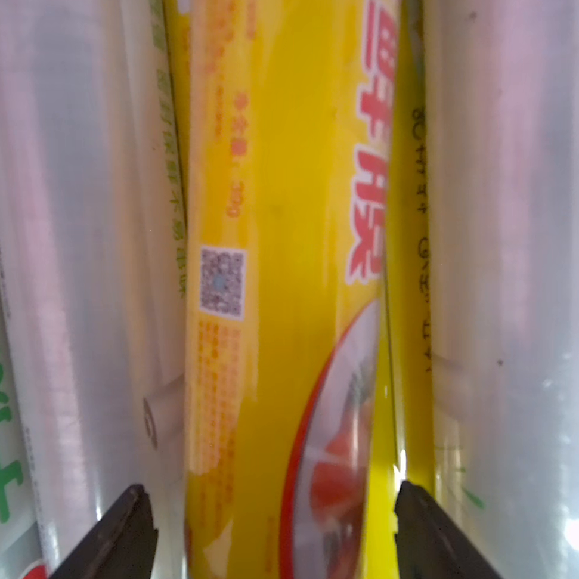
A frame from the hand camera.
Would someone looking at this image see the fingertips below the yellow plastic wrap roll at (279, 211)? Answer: yes
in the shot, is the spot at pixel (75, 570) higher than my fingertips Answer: no
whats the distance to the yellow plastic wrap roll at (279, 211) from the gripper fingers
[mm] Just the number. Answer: 65
